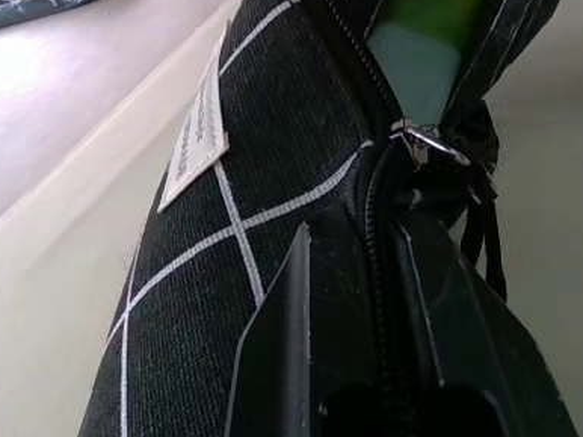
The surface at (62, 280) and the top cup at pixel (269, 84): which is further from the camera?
Top cup not found.

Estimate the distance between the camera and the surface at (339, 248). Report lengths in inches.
3.0

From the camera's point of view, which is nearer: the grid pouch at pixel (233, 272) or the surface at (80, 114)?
grid pouch at pixel (233, 272)

